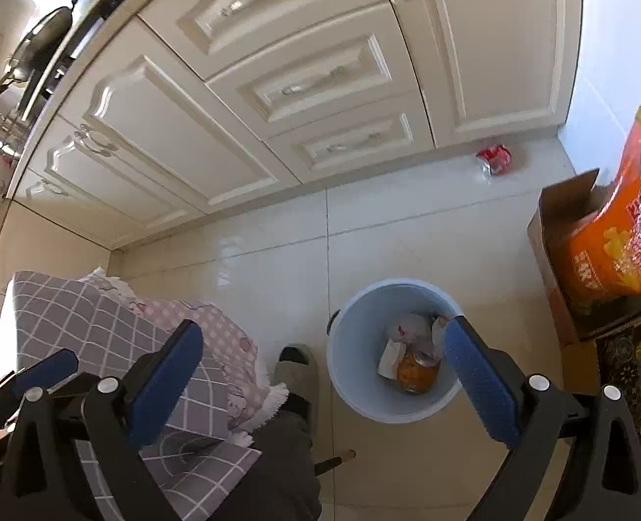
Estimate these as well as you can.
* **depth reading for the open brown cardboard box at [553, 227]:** 20.7 inches.
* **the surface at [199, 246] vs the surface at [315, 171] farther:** The surface at [199, 246].
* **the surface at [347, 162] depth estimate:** 32.2 inches.
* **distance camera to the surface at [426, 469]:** 22.9 inches.
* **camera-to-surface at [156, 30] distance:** 15.0 inches.
